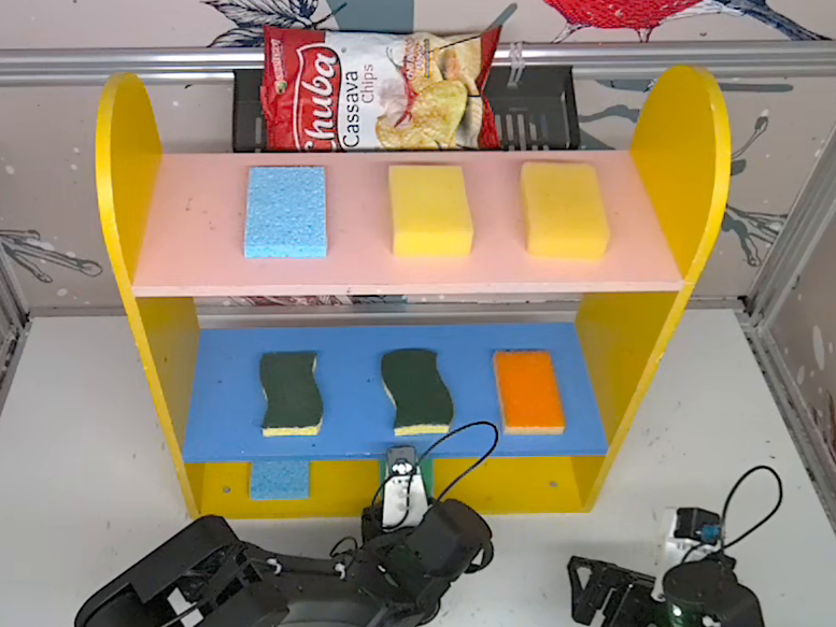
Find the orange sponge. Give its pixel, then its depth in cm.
(529, 385), 93.3 cm
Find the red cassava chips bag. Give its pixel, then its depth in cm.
(324, 90), 88.9 cm
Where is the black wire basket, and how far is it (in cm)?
(534, 99), 95.6 cm
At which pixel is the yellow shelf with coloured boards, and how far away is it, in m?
(294, 321), 1.261 m
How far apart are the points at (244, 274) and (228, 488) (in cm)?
39.5
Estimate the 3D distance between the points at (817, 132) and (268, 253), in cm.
81.1
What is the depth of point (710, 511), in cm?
72.8
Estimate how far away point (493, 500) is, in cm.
100.4
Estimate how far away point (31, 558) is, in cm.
96.6
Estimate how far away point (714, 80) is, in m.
0.653
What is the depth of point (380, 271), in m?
0.710
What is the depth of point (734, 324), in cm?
121.9
